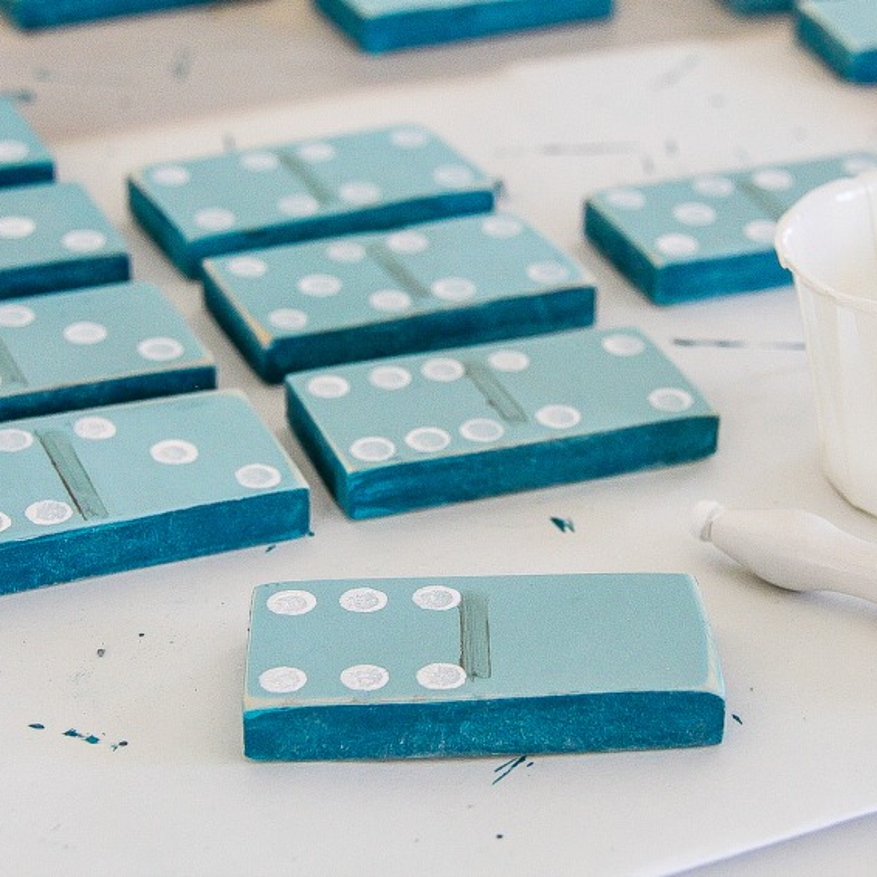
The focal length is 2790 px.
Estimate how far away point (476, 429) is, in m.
0.342
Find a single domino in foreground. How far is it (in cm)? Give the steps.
Location: (478, 667)
Opposite edges: (250, 671), (715, 662)
Size in the image = √((715 - 250)² + (671 - 662)²) = 465 px
True size ≈ 5.0 cm
Distance = focal length · true size / size in the image = 2790 · 5.0 / 465 = 30.0 cm
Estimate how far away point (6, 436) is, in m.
0.336
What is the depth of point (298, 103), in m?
0.451
